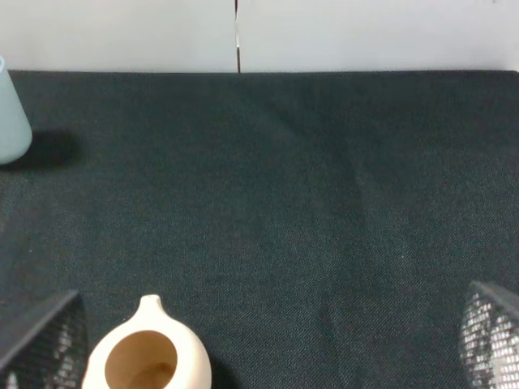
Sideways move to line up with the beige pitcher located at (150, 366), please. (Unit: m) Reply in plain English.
To line the gripper up with the beige pitcher located at (150, 366), it needs to move 0.078 meters to the left.

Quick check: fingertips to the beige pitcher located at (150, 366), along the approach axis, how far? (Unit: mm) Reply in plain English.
The gripper's remaining advance to be level with the beige pitcher located at (150, 366) is 190 millimeters.

